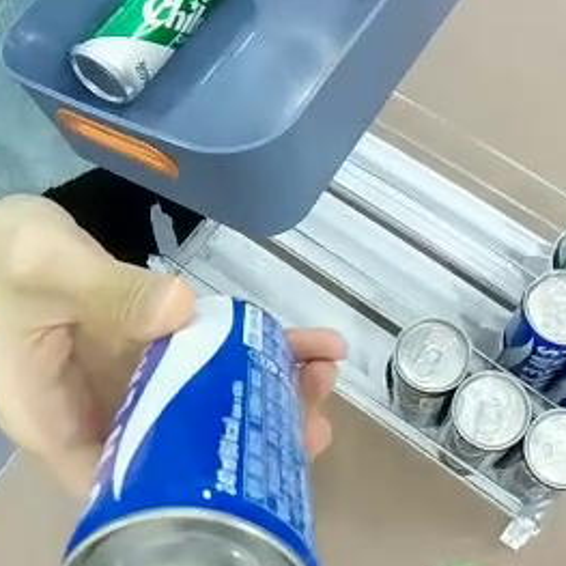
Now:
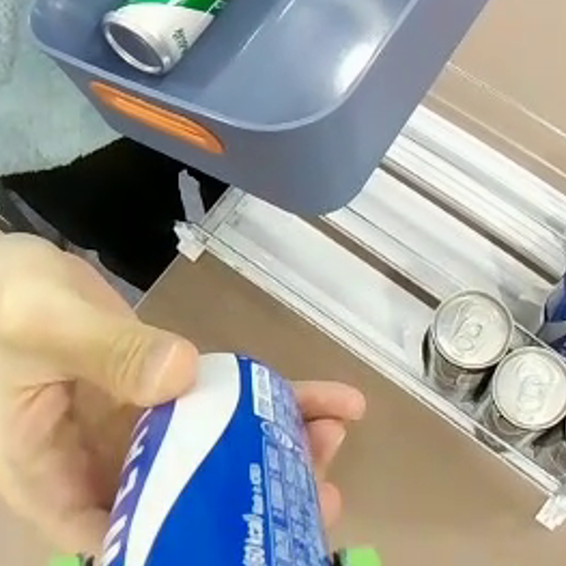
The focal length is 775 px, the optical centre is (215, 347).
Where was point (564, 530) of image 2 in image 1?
[528, 549]
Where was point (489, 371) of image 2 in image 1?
[449, 394]
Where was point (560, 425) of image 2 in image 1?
[518, 445]
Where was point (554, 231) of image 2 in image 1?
[512, 261]
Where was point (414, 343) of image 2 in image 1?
[378, 370]
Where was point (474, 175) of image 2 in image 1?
[437, 208]
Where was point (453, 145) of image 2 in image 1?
[416, 180]
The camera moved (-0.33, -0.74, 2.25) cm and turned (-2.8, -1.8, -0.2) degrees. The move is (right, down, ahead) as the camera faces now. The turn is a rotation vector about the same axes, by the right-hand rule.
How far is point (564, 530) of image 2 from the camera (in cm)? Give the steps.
Match in image 1: (528, 549)
Lens distortion: too large to triangulate
Estimated depth ≈ 53.9 cm
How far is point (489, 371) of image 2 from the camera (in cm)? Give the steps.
Match in image 1: (449, 394)
Lens distortion: too large to triangulate
Estimated depth ≈ 47.5 cm
